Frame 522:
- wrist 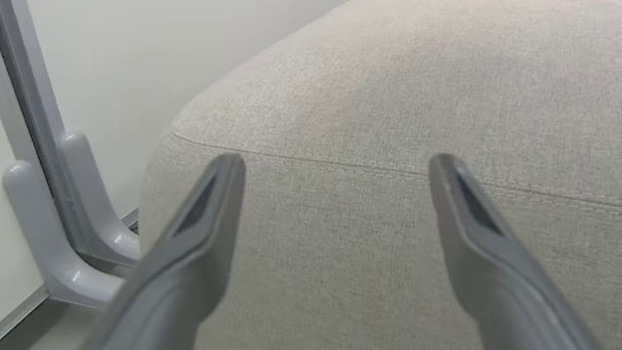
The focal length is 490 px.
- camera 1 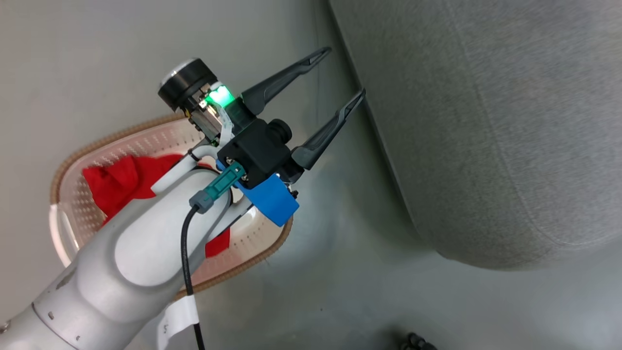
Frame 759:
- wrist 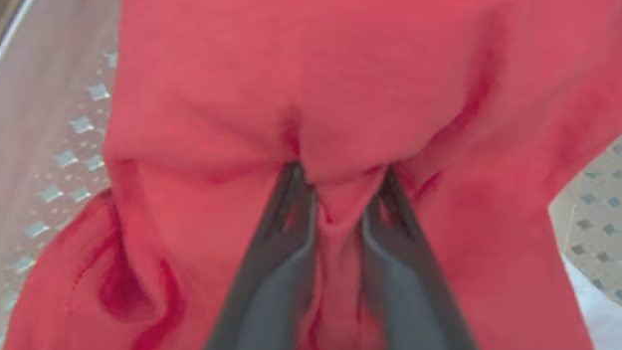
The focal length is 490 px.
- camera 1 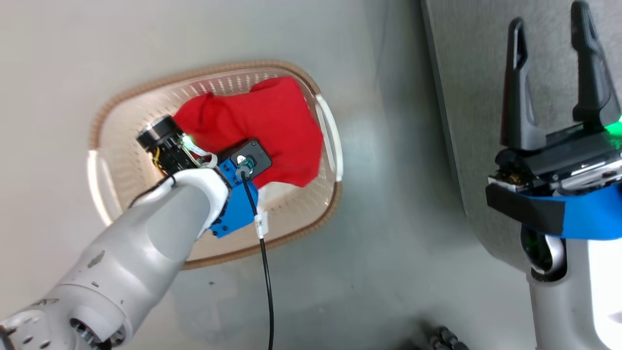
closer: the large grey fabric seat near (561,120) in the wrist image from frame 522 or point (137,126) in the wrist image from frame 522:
large grey fabric seat near (561,120) in the wrist image from frame 522
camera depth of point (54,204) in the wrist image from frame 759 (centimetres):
18.9
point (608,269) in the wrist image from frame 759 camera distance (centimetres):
19.0
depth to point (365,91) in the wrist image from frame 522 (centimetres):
37.3
